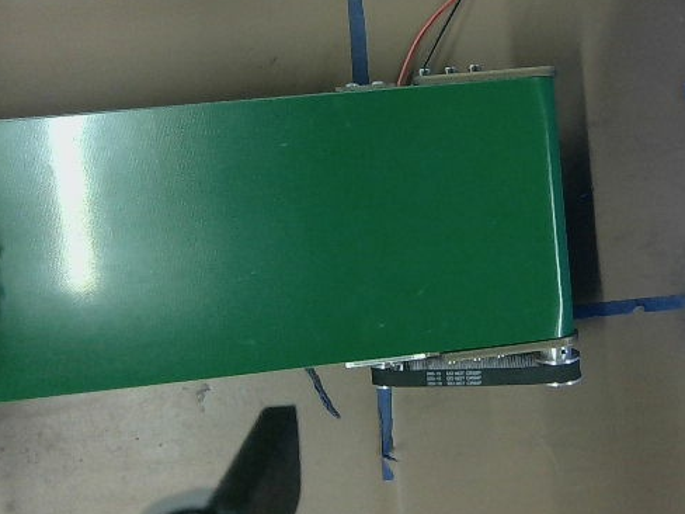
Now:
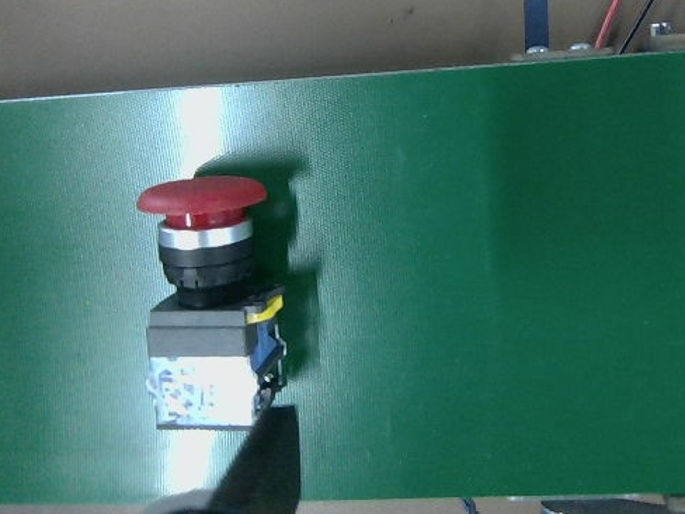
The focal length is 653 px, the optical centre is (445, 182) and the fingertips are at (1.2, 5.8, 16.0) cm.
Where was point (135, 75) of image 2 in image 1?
[67, 103]
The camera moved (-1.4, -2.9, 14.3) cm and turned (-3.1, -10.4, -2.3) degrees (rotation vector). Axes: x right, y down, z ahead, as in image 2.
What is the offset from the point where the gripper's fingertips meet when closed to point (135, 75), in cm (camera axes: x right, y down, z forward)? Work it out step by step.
Same point in image 1: (67, 103)
Lens distortion: small
With the camera's turn undone = (67, 103) rotated by (3.1, 10.4, 2.3) degrees = (213, 63)
Disparity in x = 213 − 135 = 78 px
Pixels from centre = 213 − 445 = -232 px
Depth = (focal length × move right − pixels from centre × move ahead) / disparity = (653 × (-1.4) − (-232) × 14.3) / 78 = (-914.2 − (-3317.6)) / 78 = 2403.4 / 78 = 30.8 cm
Right of the camera = (x − centre x) × depth / focal length = (135 − 445) × 30.8 / 653 = -14.6 cm
Down from the camera = (y − centre y) × depth / focal length = (75 − 182) × 30.8 / 653 = -5.0 cm
Offset = (right, down, depth) − fingertips = (-14.6, -5.0, 30.8) − (1.2, 5.8, 16.0) = (-15.8, -10.8, 14.8) cm
Between the fingers? no
